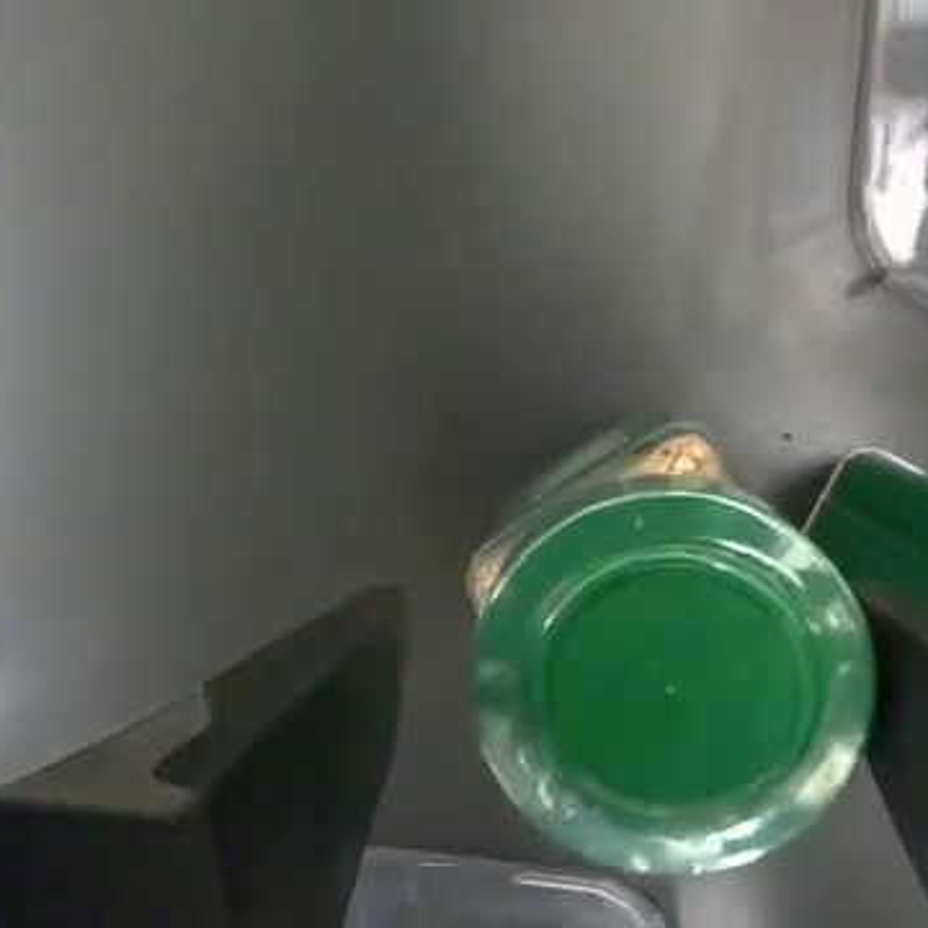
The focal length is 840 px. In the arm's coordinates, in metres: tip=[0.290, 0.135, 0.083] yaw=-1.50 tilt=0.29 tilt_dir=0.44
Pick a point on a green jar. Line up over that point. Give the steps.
Green jar: at (676, 656)
Where the gripper would land: (626, 616)
Offset right in the image ≈ 0.005 m
Offset up in the image ≈ 0.001 m
Image right, in the arm's axes = (cos(yaw), sin(yaw)) = (cos(-1.50), sin(-1.50)) = (0.071, -0.997)
Image up, in the arm's axes = (-sin(yaw), cos(yaw)) = (0.997, 0.071)
Move = offset right × image right + offset up × image up = 0.005 × (0.071, -0.997) + 0.001 × (0.997, 0.071) = (0.001, -0.005) m
New position = tip + move = (0.290, 0.135) + (0.001, -0.005) = (0.291, 0.130) m
Distance to move = √(0.001² + (-0.005)²) = 0.005 m
Lined up already (within 0.02 m)? 0.005 < 0.02, so yes
